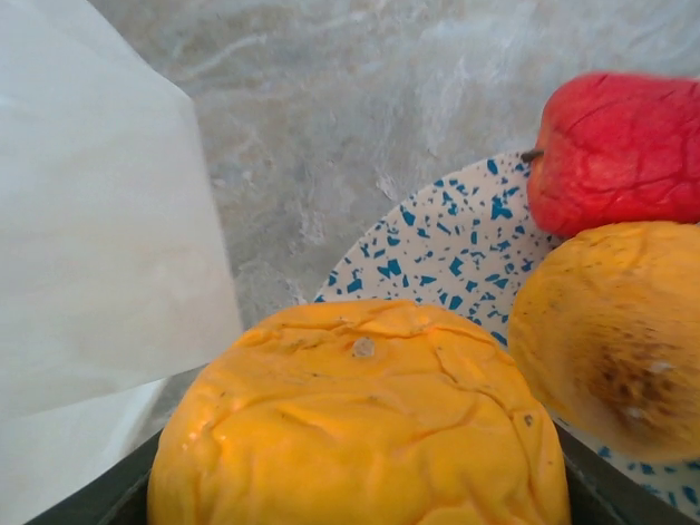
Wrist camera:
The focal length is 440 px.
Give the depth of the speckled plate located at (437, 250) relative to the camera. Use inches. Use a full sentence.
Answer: Looking through the camera, the speckled plate located at (437, 250) is about 7.3 in away.
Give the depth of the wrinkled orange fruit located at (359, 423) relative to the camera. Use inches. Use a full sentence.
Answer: Looking through the camera, the wrinkled orange fruit located at (359, 423) is about 2.5 in away.
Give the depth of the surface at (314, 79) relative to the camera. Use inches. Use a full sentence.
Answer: Looking through the camera, the surface at (314, 79) is about 9.7 in away.
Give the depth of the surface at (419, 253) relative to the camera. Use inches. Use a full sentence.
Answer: Looking through the camera, the surface at (419, 253) is about 7.3 in away.
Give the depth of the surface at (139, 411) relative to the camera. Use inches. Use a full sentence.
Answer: Looking through the camera, the surface at (139, 411) is about 7.3 in away.
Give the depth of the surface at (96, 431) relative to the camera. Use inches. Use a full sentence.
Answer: Looking through the camera, the surface at (96, 431) is about 7.3 in away.
